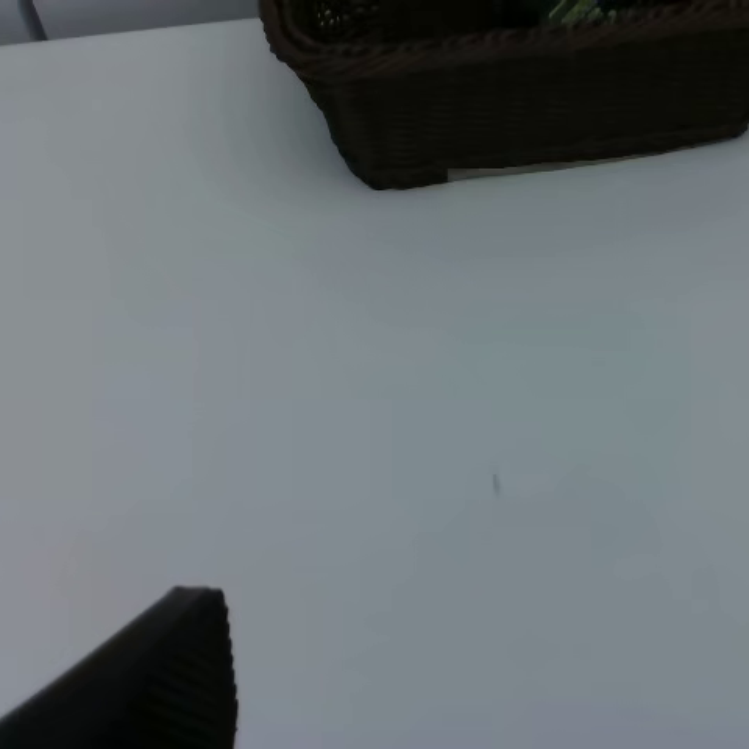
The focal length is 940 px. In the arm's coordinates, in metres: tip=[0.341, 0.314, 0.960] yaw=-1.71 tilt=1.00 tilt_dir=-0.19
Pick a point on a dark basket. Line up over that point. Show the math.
Dark basket: at (539, 108)
Where the gripper would land: below the picture
Offset right in the picture ~ 0.038 m
Offset up in the picture ~ 0.350 m
Picture right, in the arm's axes = (cos(yaw), sin(yaw)) = (cos(-1.71), sin(-1.71)) = (-0.139, -0.990)
Picture up, in the arm's axes = (-sin(yaw), cos(yaw)) = (0.990, -0.139)
Move = offset right * picture right + offset up * picture up = 0.038 * (-0.139, -0.990) + 0.350 * (0.990, -0.139) = (0.341, -0.086) m
Target = tip + move = (0.341, 0.314) + (0.341, -0.086) = (0.682, 0.228) m
Distance to move = sqrt(0.341**2 + (-0.086)**2) = 0.352 m
Lined up to begin with (within 0.02 m)? 0.352 >= 0.02, so no
